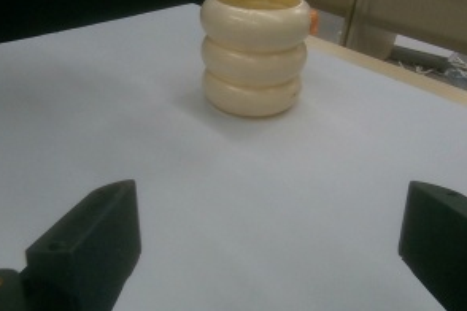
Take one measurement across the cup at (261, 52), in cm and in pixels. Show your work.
Real span ≈ 9.5 cm
Opposite edges: (202, 52), (305, 52)
Span in pixels = 305 - 202 = 103 px
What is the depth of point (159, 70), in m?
0.408
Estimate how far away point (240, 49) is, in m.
0.297
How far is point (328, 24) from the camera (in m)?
1.740
